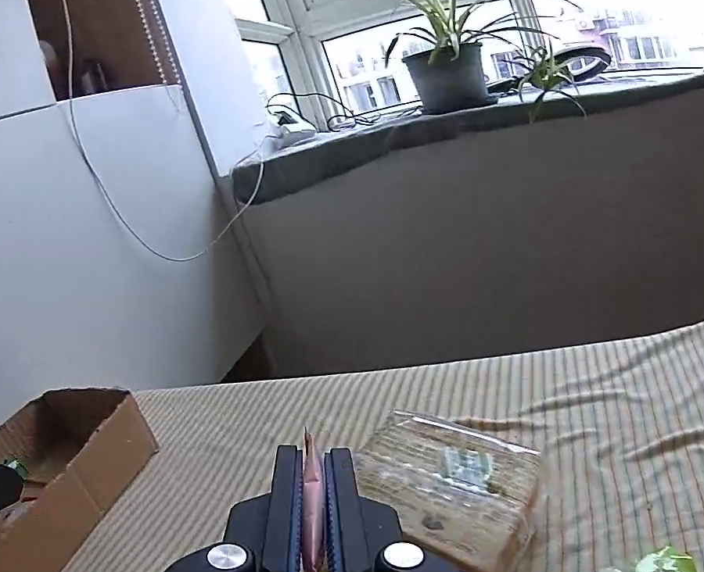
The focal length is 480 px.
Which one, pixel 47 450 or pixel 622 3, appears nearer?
pixel 47 450

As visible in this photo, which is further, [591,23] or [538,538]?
[591,23]

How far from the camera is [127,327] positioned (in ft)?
2.018

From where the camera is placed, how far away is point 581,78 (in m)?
1.063

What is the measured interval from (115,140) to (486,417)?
0.622m

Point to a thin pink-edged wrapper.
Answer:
(313, 510)

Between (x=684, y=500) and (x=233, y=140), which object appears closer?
(x=684, y=500)

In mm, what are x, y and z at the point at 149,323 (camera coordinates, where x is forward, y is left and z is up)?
(658, 295, -51)

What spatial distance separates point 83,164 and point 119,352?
0.875 ft

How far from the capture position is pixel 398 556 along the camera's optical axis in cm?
7.3

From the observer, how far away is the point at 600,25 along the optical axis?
1.210 metres

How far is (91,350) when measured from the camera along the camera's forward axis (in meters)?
0.547

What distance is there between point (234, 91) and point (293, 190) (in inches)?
12.73

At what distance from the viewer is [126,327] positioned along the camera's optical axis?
0.612 m

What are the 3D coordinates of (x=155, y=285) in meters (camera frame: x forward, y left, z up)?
(0.683, 0.294, 0.005)

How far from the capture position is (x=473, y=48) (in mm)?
752

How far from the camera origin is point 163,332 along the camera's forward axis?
2.251 feet

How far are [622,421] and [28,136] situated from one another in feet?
2.233
